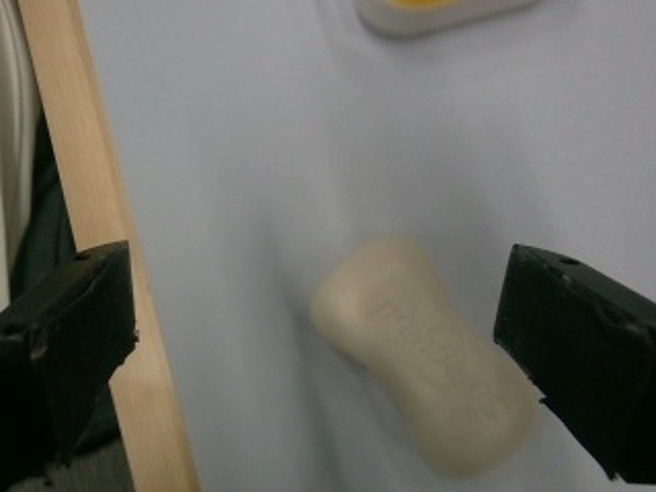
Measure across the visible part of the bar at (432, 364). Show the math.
Physical span ≈ 9.1 cm
Edges: (345, 258), (509, 458)
Span in pixels = √((509 − 345)² + (458 − 258)²) = 259 px
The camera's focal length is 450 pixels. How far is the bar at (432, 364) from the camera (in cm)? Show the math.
Distance from the camera = focal length × physical span ÷ span in pixels = 450 × 9.1 ÷ 259 = 15.8 cm
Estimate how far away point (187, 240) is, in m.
0.195
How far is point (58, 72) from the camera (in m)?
0.208
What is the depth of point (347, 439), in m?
0.186
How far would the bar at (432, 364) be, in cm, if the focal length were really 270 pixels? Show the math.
Distance from the camera = focal length × physical span ÷ span in pixels = 270 × 9.1 ÷ 259 = 9.5 cm
